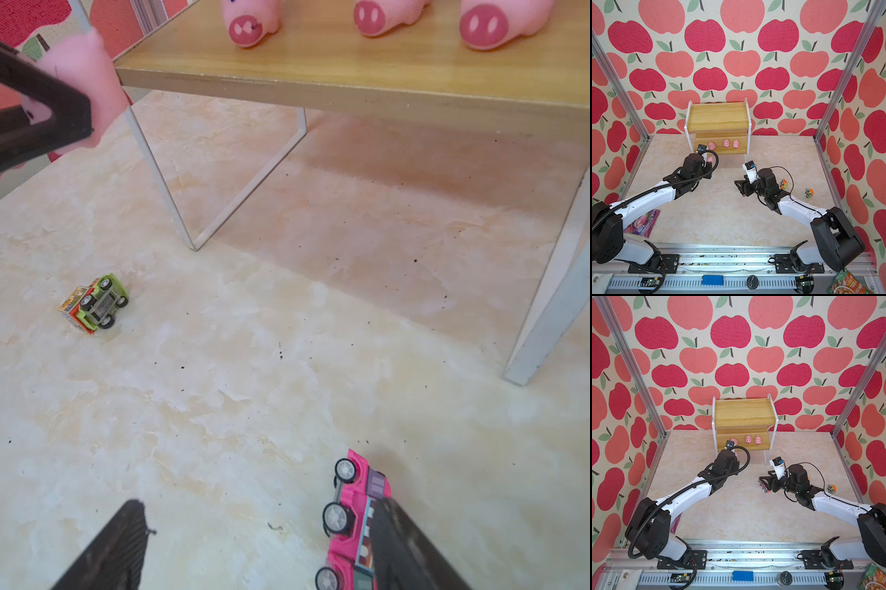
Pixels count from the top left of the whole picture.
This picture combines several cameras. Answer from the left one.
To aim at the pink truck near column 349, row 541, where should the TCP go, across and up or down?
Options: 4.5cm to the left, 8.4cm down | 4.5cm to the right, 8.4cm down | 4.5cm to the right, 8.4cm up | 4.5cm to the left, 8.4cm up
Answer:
4.5cm to the right, 8.4cm down
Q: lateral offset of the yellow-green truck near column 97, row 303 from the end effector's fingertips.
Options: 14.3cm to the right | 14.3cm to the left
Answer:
14.3cm to the left
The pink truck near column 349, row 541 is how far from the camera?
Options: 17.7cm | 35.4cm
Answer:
17.7cm
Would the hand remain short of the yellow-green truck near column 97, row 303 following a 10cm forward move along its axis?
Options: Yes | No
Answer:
Yes
